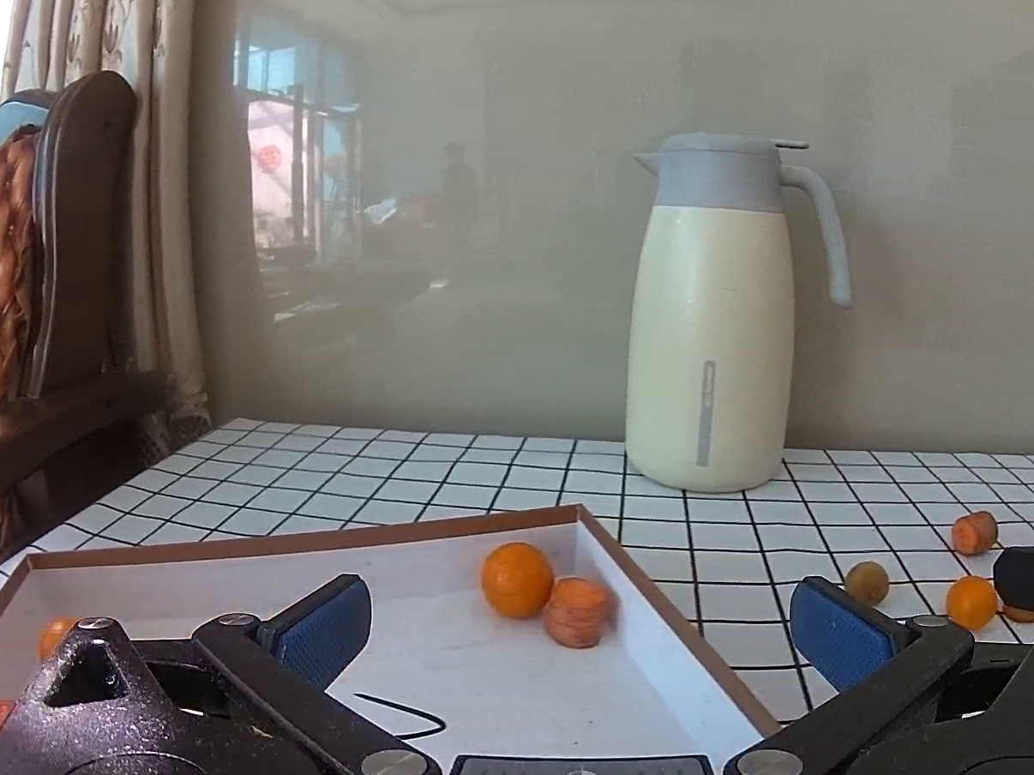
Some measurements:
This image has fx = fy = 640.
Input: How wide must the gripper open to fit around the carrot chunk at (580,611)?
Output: approx. 3.0 cm
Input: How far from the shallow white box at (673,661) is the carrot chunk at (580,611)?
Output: approx. 5.9 cm
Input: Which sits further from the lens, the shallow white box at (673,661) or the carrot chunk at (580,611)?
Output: the carrot chunk
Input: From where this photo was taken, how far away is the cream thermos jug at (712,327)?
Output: approx. 45.4 cm
